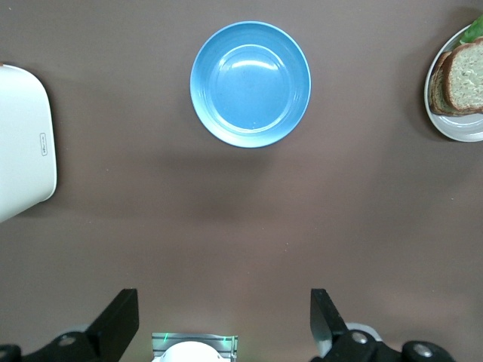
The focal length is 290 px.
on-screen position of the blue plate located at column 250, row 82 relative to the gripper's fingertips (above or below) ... Above.
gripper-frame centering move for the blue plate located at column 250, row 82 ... 2.1 centimeters to the right / 20.6 centimeters up.
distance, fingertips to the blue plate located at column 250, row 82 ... 40.8 centimeters.
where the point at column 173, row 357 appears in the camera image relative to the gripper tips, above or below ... Below.
